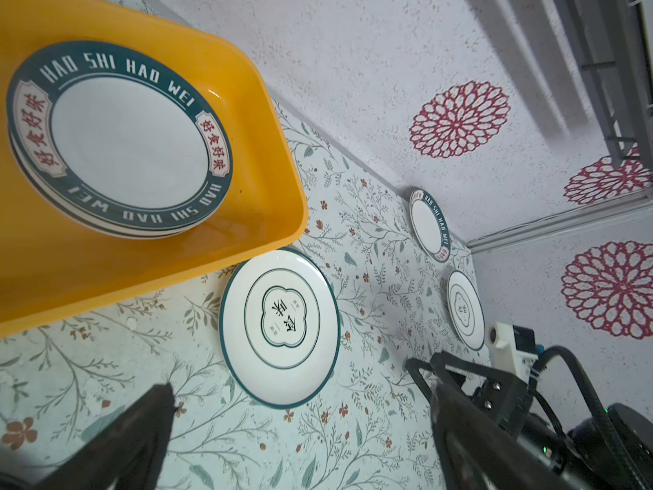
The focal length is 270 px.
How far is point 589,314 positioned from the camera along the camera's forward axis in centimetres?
71.5

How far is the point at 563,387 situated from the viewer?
2.312 feet

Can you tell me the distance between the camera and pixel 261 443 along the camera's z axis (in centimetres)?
29.3

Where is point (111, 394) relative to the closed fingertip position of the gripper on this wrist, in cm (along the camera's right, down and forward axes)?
(-17.3, 6.9, 12.2)

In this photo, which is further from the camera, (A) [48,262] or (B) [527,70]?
(B) [527,70]

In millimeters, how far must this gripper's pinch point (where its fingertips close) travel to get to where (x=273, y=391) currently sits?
253

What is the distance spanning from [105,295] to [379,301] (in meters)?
0.42

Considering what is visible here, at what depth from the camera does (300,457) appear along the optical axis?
0.32 m

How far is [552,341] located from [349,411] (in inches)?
25.31

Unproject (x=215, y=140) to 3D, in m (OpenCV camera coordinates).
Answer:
(-0.128, -0.112, 0.302)

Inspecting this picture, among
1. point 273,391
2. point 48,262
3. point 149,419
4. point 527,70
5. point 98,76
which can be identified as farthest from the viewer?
point 527,70

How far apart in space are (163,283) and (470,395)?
36.3cm

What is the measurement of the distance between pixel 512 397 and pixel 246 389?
274mm

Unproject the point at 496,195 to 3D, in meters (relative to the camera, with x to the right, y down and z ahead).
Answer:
(0.433, -0.119, 0.745)

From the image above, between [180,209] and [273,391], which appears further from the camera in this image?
[273,391]

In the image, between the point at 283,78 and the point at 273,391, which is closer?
the point at 273,391

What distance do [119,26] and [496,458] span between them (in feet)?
1.26

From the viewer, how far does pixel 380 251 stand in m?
0.55

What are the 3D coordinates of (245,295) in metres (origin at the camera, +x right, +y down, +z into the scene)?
(-0.099, 0.057, 0.323)

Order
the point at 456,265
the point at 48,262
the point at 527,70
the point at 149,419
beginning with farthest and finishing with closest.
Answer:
the point at 456,265 → the point at 527,70 → the point at 48,262 → the point at 149,419

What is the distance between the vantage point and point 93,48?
0.23 m

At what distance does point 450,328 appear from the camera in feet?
2.17

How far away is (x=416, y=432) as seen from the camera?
47.7 cm

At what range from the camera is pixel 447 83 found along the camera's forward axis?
0.49 meters

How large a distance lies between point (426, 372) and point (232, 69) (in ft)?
1.78

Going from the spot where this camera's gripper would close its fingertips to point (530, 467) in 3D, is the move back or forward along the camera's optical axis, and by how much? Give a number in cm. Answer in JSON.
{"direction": "back", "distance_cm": 3.4}

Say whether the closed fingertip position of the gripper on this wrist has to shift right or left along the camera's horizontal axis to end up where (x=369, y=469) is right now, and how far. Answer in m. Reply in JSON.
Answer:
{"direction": "right", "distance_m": 0.068}
